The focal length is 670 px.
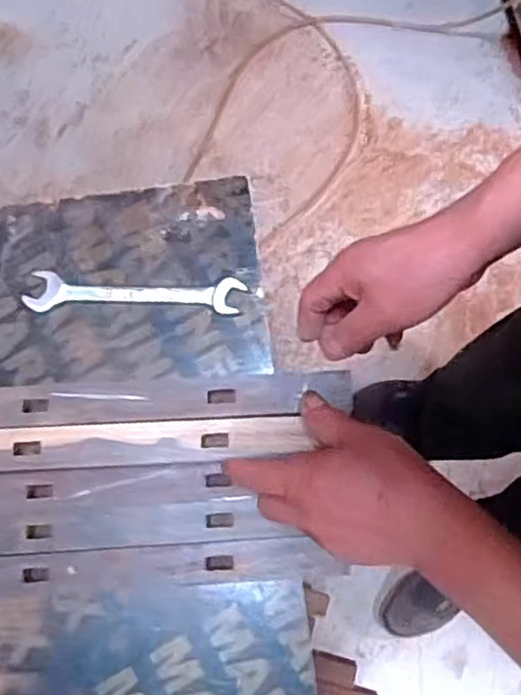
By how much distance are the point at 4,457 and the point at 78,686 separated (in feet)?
0.607

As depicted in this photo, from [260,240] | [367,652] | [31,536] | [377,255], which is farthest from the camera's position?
[260,240]

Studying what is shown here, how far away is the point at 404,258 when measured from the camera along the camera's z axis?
41.2 cm

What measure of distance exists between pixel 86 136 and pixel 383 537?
1174 millimetres

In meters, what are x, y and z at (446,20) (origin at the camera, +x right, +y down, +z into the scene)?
(0.389, -0.686, 1.398)

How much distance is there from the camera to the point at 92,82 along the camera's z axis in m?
1.416

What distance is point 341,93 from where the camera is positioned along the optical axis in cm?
138.4

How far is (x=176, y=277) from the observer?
0.569m

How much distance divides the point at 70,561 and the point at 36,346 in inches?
6.97

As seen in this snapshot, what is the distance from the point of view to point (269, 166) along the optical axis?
1355mm

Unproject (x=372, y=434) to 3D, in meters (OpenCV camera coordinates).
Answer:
(0.071, 0.055, 0.423)

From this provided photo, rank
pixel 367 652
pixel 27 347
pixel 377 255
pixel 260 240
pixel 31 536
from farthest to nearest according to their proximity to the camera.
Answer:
pixel 260 240 → pixel 367 652 → pixel 27 347 → pixel 31 536 → pixel 377 255

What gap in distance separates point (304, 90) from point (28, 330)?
1011 mm

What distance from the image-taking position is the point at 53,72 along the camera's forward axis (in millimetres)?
1415

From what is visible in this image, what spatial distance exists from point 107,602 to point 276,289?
0.831m

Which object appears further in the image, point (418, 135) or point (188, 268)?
point (418, 135)

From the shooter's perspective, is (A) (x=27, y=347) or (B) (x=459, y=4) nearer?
(A) (x=27, y=347)

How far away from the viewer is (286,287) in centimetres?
128.1

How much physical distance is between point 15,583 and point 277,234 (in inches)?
36.85

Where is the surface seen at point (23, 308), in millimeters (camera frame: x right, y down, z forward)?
(-200, -33, 567)

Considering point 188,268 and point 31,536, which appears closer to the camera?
point 31,536

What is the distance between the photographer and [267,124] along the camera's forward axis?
1370 mm

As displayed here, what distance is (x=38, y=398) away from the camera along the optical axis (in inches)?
19.49
